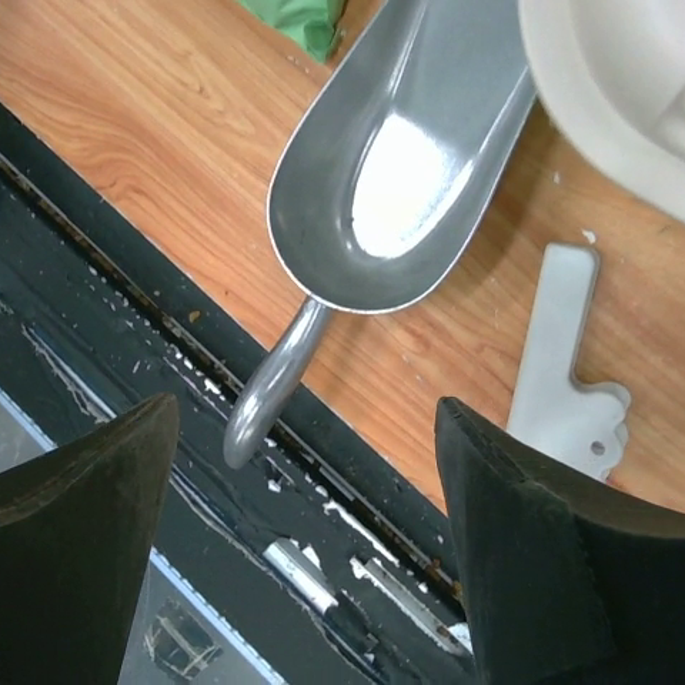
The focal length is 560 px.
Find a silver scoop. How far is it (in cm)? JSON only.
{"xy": [391, 167], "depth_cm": 23.7}
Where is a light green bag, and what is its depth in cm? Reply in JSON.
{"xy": [306, 20], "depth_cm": 22.4}
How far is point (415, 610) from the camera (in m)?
0.289
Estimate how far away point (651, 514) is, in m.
0.074
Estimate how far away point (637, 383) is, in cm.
22.5
